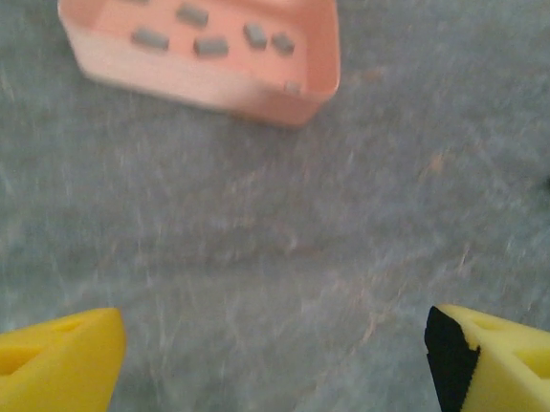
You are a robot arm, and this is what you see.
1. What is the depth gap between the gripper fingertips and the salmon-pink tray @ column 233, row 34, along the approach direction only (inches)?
About 10.4 inches along the axis.
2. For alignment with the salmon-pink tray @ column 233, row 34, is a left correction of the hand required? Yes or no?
yes
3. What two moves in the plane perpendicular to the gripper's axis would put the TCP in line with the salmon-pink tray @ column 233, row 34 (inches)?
The gripper should go 1.4 inches to the left and 2.0 inches up.
